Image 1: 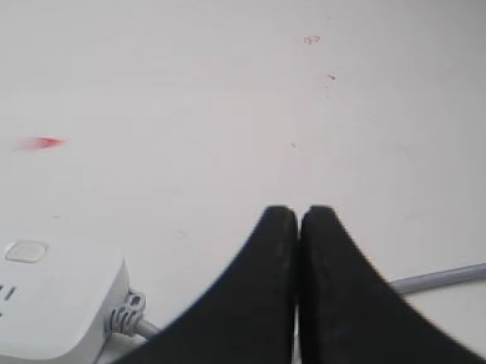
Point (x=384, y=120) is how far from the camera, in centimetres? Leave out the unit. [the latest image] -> 46.0
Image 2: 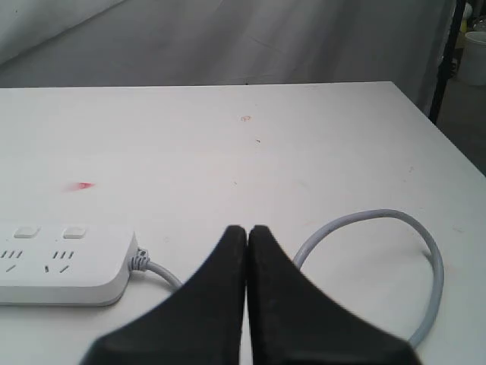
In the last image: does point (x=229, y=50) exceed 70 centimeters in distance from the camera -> yes
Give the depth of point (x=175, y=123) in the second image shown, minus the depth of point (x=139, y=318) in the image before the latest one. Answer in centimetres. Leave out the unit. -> 24.5
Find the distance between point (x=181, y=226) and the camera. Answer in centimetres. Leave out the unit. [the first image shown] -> 38.2
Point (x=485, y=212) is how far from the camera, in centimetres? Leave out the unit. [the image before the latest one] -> 38.2
